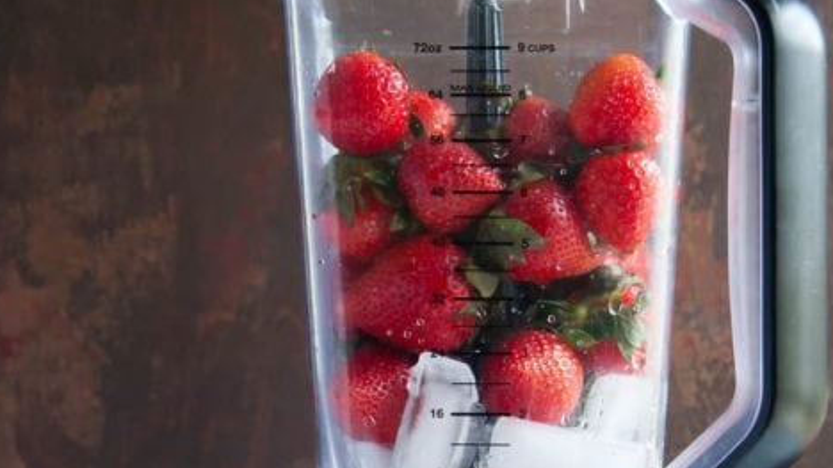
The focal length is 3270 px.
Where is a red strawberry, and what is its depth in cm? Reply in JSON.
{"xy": [415, 298], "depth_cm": 101.3}
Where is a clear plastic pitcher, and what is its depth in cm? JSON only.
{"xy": [531, 253], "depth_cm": 101.0}
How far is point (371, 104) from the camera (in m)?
1.01
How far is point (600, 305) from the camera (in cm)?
101.7
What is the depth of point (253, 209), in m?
1.26
